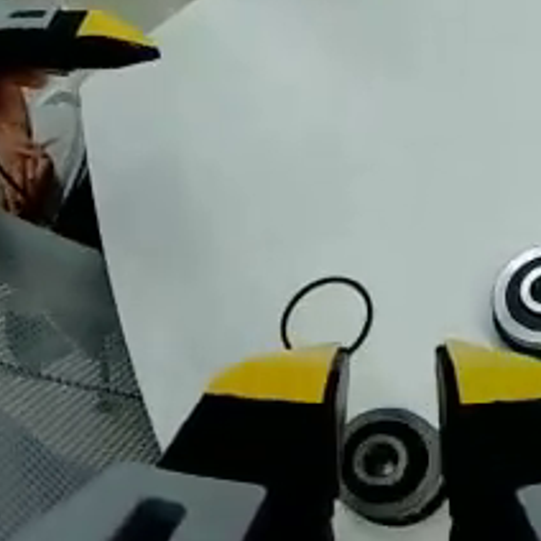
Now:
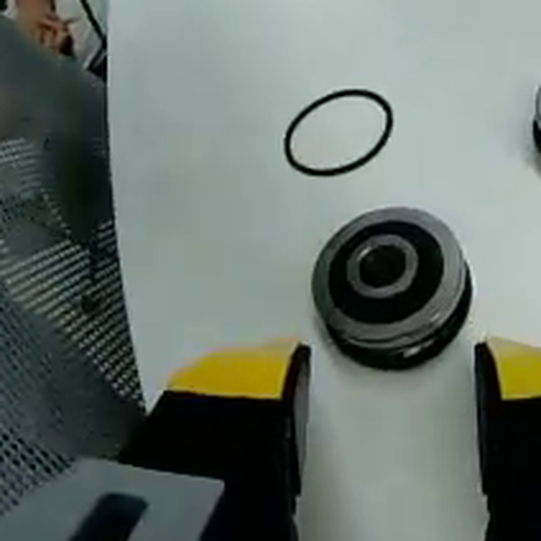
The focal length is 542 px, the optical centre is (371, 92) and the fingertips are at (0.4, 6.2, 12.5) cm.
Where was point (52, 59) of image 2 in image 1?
[44, 234]
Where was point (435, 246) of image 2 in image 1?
[419, 440]
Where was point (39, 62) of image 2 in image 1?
[33, 240]
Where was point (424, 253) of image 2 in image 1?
[412, 446]
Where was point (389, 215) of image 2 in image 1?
[380, 415]
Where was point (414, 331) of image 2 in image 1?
[410, 506]
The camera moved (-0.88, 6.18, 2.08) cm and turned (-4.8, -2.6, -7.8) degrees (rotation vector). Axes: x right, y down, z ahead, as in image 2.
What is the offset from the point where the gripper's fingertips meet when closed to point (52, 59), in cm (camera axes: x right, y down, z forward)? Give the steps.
Match in image 1: (44, 234)
Lens distortion: too large to triangulate
Depth ≈ 28.6 cm
Right of the camera ≈ -19.3 cm
Down from the camera ≈ -1.9 cm
From the fingertips = (right, down, depth) − fingertips = (-19.3, -1.9, 28.6) − (0.4, 6.2, 12.5) = (-19.7, -8.1, 16.1) cm
Between the fingers? no
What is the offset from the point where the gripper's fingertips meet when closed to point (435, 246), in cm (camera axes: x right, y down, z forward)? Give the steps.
Match in image 1: (419, 440)
Lens distortion: too large to triangulate
Depth ≈ 13.8 cm
Right of the camera ≈ 1.7 cm
Down from the camera ≈ 4.1 cm
From the fingertips = (right, down, depth) − fingertips = (1.7, 4.1, 13.8) − (0.4, 6.2, 12.5) = (1.3, -2.1, 1.3) cm
Between the fingers? no
